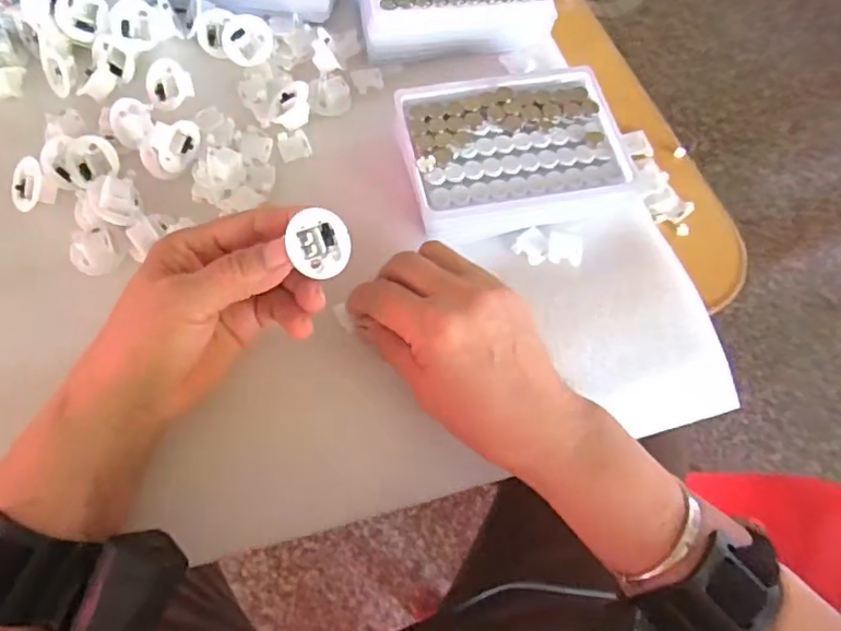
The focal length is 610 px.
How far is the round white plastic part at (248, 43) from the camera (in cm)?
42.1
